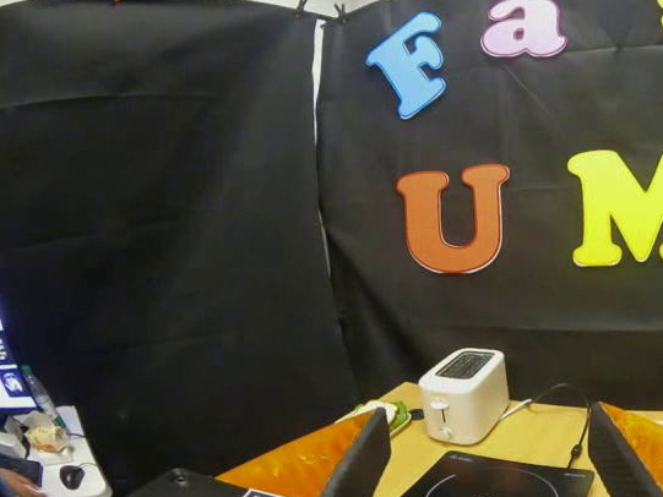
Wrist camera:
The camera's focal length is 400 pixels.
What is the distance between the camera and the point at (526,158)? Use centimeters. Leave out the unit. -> 79.9
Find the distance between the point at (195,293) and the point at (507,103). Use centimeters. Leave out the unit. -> 96.5
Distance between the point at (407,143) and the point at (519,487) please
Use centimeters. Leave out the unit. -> 94.3
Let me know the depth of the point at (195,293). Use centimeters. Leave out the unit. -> 102.2
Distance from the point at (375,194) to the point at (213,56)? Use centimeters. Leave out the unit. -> 71.9
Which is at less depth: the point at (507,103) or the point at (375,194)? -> point at (507,103)
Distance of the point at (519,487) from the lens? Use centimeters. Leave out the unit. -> 43.0
